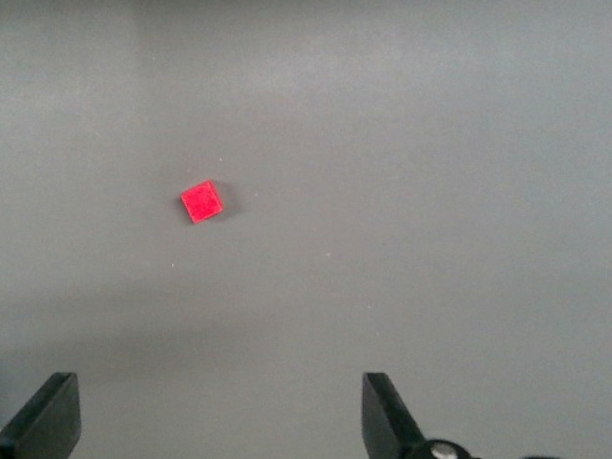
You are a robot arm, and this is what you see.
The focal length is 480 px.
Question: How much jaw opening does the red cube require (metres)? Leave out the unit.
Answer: 0.040

